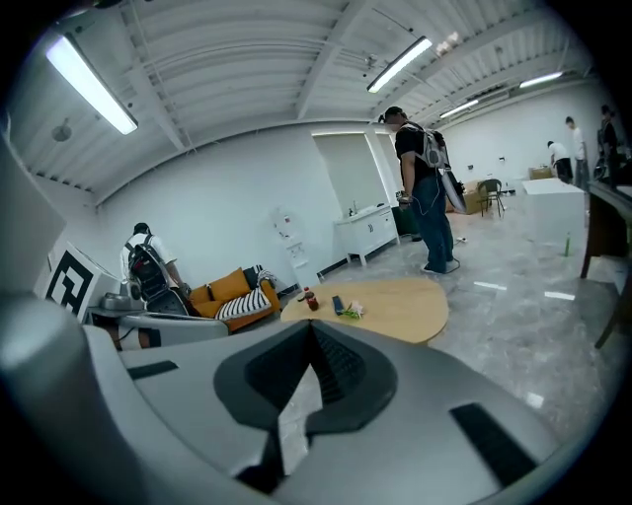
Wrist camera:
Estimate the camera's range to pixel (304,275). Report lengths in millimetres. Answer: 2153 millimetres
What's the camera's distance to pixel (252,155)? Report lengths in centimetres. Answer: 208.8 centimetres
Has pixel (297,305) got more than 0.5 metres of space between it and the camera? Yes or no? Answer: Yes
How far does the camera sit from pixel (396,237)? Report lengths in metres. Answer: 2.662 metres
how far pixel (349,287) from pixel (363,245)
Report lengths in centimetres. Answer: 147.4 centimetres
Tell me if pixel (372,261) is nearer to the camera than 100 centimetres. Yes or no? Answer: No
